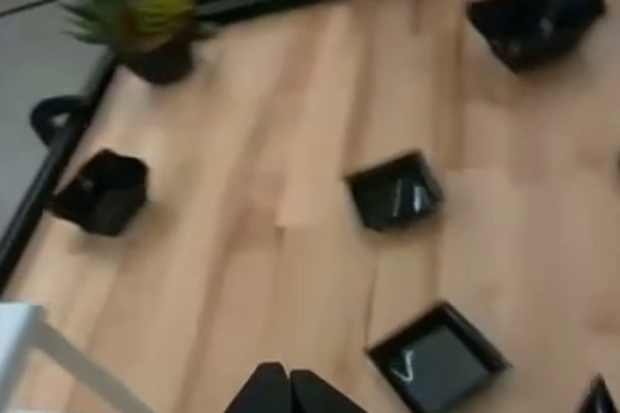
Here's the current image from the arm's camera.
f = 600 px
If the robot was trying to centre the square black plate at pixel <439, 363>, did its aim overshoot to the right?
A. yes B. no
B. no
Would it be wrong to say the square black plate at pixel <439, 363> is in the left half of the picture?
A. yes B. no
A. yes
